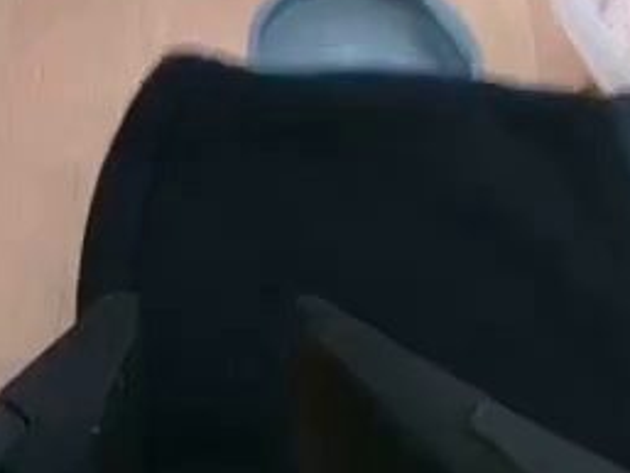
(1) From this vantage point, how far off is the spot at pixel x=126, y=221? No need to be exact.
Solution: 16cm.
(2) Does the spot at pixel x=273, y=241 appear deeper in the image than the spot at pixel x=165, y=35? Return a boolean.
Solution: False
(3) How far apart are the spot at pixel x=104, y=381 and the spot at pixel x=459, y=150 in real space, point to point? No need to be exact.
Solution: 13cm.
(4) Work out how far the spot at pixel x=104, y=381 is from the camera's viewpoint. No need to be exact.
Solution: 8cm.
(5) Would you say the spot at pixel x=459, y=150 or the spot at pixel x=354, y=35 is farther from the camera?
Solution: The spot at pixel x=354, y=35.
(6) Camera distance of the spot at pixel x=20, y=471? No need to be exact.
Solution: 6cm.
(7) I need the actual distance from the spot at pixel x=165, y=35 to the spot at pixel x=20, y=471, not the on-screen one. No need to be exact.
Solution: 24cm.
